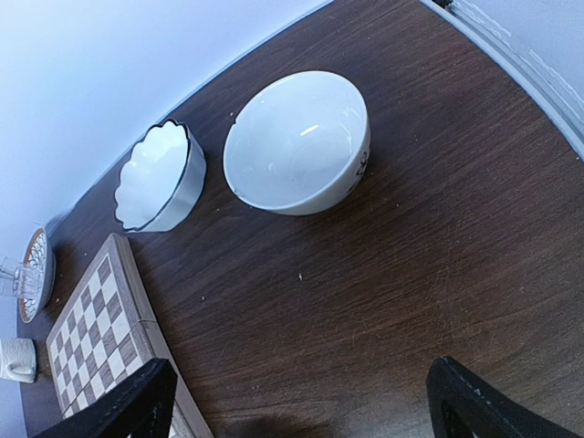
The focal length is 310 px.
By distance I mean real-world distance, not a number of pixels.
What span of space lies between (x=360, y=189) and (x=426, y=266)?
82 mm

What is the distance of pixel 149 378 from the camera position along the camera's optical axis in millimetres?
79

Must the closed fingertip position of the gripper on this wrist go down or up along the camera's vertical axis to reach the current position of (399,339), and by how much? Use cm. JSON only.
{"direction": "down", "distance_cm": 3.1}

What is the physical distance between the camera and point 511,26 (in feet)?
0.744

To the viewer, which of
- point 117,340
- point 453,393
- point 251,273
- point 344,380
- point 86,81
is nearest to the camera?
point 453,393

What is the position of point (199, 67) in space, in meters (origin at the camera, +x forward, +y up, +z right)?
(0.414, 0.224, -0.146)

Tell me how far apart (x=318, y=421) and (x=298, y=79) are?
26.9 cm

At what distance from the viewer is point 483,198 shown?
20.0 cm

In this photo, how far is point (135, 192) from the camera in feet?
1.184

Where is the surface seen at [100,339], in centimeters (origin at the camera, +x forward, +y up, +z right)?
(31.0, -15.2, -24.2)

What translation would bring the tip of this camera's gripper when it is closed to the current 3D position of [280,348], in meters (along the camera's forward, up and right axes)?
(0.143, -0.051, -0.015)

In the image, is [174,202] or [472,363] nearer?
[472,363]

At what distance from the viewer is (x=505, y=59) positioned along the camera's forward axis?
22.0 cm

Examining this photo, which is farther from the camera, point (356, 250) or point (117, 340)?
point (117, 340)

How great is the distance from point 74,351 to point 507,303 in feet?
1.672

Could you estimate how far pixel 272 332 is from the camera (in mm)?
243

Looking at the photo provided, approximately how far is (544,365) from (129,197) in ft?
1.471

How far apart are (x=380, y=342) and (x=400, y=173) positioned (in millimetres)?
130

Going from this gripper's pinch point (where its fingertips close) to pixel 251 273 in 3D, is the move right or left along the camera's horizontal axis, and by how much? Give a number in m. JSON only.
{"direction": "left", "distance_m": 0.042}

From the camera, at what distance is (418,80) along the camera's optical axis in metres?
0.255

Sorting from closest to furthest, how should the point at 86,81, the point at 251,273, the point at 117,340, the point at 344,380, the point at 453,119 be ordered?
the point at 344,380 < the point at 453,119 < the point at 251,273 < the point at 117,340 < the point at 86,81

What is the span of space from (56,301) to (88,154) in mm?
287

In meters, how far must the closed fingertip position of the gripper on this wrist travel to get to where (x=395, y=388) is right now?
0.133

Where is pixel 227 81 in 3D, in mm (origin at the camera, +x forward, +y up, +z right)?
(384, 182, -93)

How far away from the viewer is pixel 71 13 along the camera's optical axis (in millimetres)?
268

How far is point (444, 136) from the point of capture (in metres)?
0.228

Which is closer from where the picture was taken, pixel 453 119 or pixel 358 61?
pixel 453 119
